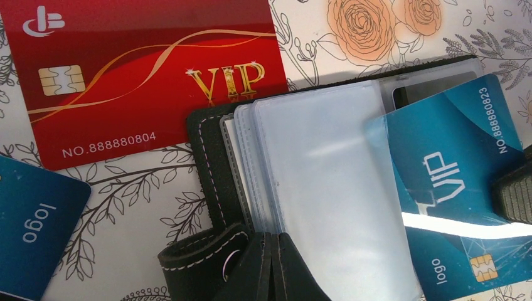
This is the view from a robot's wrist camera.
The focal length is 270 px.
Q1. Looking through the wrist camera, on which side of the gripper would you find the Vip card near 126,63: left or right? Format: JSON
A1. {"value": "left"}

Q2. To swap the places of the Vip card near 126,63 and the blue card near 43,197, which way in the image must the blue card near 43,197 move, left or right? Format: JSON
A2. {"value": "right"}

